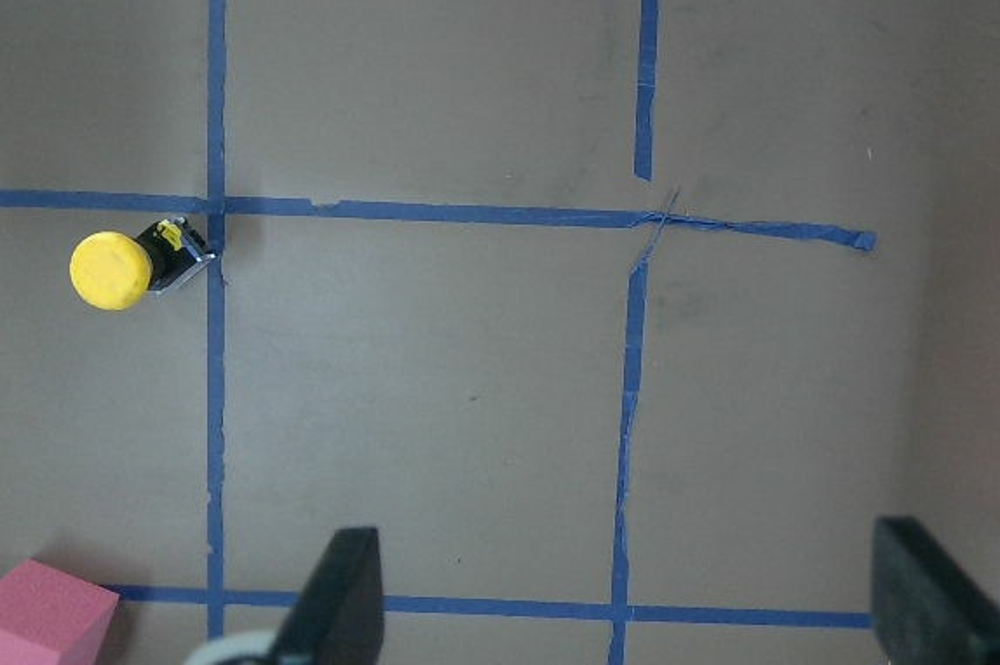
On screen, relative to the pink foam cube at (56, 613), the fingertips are higher.
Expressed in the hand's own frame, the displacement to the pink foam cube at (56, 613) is 29.8 cm to the left, 17.6 cm down and 27.1 cm forward.
